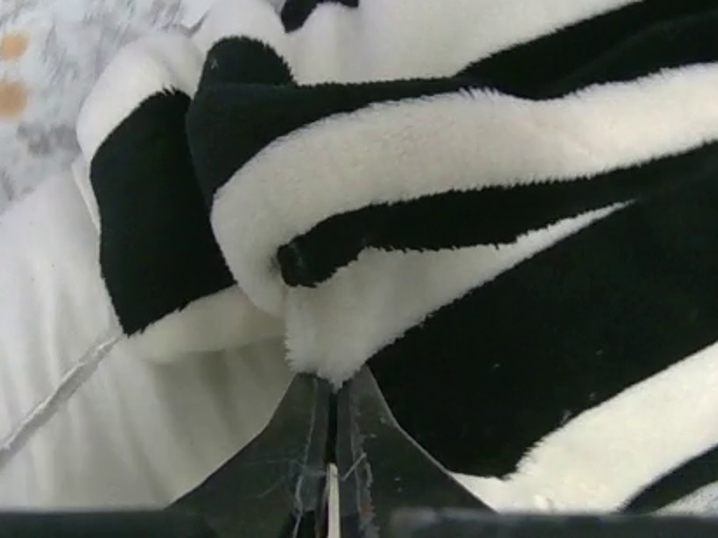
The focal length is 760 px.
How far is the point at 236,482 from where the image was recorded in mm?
86

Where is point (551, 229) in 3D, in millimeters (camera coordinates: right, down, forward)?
(39, -8, 155)

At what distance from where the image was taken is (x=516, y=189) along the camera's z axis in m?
0.147

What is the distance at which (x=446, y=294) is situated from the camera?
0.500ft

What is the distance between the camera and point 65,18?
521mm

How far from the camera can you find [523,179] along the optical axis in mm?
147

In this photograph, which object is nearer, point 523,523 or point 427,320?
point 523,523

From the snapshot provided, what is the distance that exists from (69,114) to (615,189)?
17.26 inches

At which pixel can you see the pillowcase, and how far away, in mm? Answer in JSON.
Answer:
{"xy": [636, 121], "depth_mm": 154}

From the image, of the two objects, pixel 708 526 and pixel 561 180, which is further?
pixel 561 180

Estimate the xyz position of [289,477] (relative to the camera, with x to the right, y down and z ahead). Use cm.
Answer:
(-0.8, 2.4, 8.7)

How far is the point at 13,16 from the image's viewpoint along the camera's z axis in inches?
20.54

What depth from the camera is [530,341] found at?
0.525 ft

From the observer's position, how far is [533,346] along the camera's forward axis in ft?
0.527

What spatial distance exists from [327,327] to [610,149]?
67 millimetres

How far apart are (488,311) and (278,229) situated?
0.162 feet

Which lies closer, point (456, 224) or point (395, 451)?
point (395, 451)
